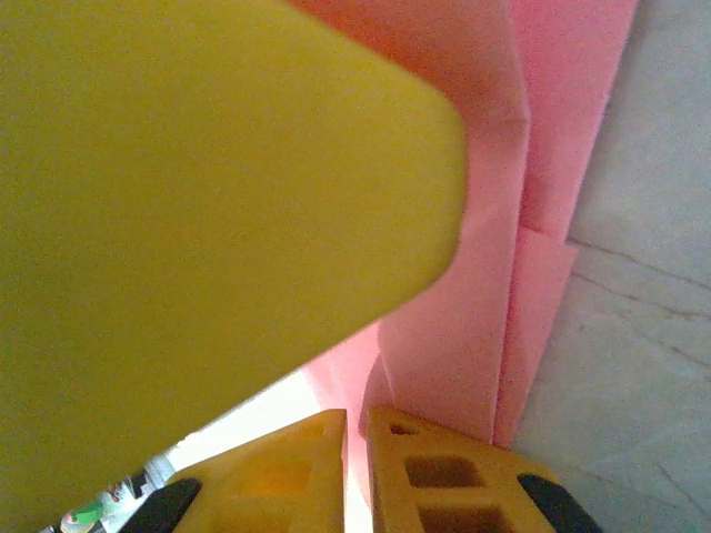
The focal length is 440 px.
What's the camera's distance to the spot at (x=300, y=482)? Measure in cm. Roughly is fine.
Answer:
7
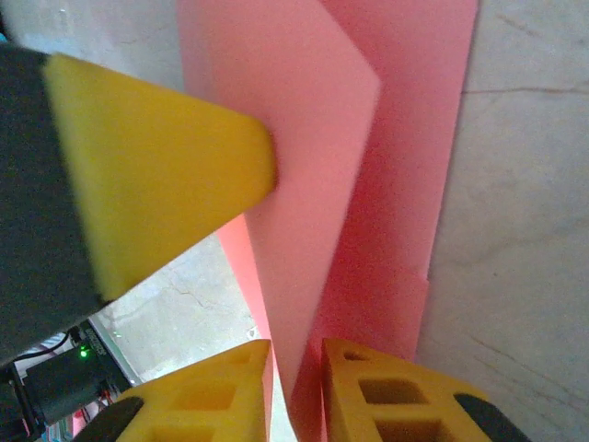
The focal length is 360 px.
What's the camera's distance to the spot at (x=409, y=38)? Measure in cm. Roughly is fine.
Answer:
7
